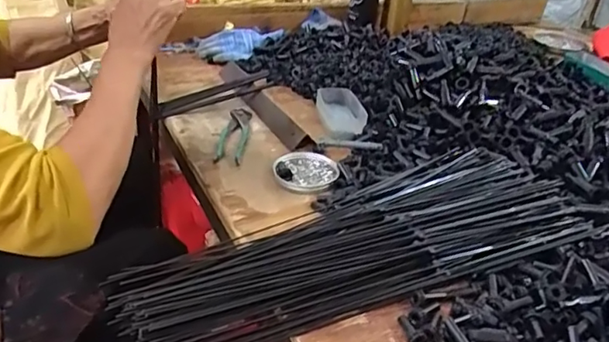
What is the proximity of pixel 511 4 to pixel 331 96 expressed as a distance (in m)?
0.800

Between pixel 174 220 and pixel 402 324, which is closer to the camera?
pixel 402 324

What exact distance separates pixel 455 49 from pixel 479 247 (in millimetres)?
513

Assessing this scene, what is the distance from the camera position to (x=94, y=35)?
34.13 inches

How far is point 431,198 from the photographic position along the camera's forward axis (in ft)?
2.222

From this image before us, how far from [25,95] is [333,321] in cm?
166.5

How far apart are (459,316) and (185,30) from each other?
0.823 meters

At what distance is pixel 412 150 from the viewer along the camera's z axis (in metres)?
0.814

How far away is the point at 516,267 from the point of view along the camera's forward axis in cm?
61.3

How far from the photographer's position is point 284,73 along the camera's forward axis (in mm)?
1032

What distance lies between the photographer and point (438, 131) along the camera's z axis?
0.862 metres

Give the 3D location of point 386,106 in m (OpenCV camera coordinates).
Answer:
(0.133, -0.105, 0.905)

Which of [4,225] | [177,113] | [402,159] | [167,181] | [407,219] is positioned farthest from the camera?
[167,181]

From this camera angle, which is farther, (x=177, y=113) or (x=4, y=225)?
(x=177, y=113)

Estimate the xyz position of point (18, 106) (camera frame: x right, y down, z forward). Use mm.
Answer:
(-961, -217, 1865)

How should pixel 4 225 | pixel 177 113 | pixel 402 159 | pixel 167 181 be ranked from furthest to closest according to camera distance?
pixel 167 181 > pixel 177 113 > pixel 402 159 > pixel 4 225

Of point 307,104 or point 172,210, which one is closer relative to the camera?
point 307,104

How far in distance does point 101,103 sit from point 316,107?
0.409 metres

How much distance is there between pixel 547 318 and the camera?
53.5cm

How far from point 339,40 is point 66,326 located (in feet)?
2.276

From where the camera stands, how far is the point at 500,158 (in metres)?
0.772

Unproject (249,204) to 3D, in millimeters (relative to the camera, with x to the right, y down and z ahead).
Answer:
(-70, 43, 704)

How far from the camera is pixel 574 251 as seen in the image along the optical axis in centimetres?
61.0
